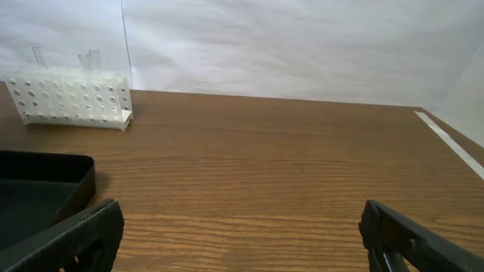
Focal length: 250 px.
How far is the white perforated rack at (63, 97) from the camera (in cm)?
44.8
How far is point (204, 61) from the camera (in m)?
0.587
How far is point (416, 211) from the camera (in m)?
0.353
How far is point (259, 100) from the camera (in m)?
0.625
